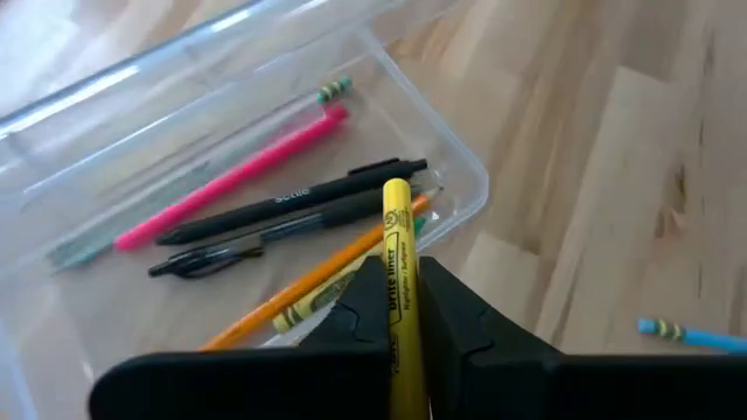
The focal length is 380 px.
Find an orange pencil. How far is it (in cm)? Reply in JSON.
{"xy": [293, 286], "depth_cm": 18.8}
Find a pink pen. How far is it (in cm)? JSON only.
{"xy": [228, 179], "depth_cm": 20.1}
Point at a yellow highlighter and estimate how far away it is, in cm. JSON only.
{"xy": [399, 293], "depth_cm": 8.9}
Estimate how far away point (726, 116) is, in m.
0.228
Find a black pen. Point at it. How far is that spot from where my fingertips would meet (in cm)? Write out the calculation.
Where the fingertips would meet: pixel (411, 279), depth ≈ 11.0 cm
Black pen: pixel (293, 207), depth ≈ 19.7 cm
Ahead = object depth − fingertip depth = 19.7 − 11.0 = 8.7 cm
Right of the fingertips ≈ -5.3 cm
Down from the fingertips ≈ -2.2 cm
Straight-line distance = √(ahead² + right² + down²) = √(8.7² + (-5.3)² + (-2.2)²) = 10.4 cm
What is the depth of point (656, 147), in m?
0.221
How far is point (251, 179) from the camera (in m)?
0.210
